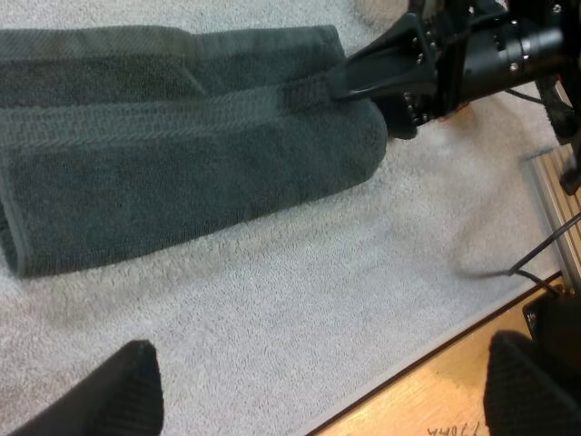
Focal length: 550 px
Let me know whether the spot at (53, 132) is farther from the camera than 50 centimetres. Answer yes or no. No.
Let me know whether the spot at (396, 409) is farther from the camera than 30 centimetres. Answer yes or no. Yes.
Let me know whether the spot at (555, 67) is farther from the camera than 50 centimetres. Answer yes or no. No.
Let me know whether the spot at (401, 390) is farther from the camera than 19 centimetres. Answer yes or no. Yes.
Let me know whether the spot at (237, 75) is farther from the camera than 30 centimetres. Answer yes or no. Yes.
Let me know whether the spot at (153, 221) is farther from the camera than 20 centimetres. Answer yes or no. Yes.
